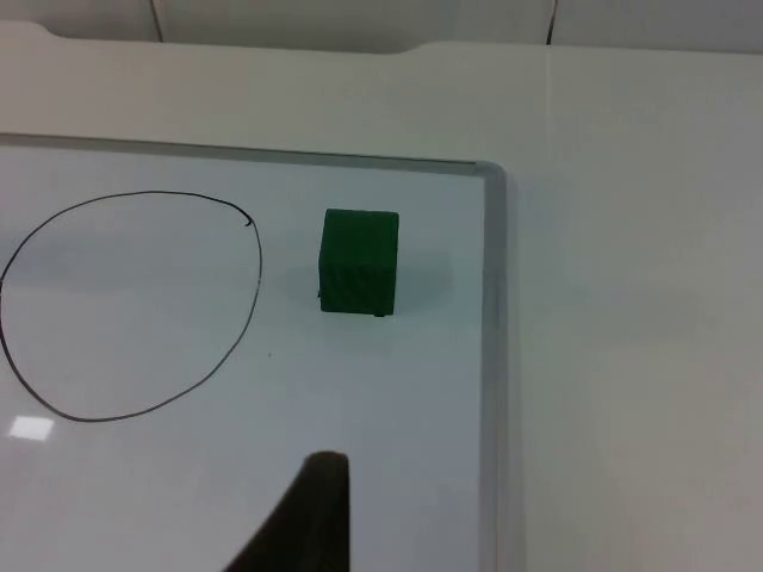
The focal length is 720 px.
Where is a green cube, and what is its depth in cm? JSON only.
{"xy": [359, 263], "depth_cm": 44.7}
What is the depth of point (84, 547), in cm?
38.1
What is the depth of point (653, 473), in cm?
41.2
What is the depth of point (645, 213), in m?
0.56
